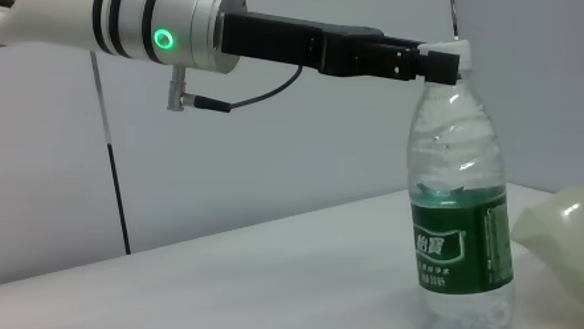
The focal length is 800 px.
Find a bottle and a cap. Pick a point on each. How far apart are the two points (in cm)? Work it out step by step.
Bottle: pixel (457, 178), depth: about 47.1 cm
Cap: pixel (462, 52), depth: about 47.4 cm
Difference in the image plane: about 7.4 cm
Depth difference = 47.4 - 47.1 = 0.3 cm
Distance = sqrt(difference in the image plane^2 + depth difference^2) = sqrt(7.4^2 + 0.3^2) = 7.4 cm
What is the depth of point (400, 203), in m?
0.88
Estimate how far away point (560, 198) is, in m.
0.60
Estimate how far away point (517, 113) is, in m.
0.86
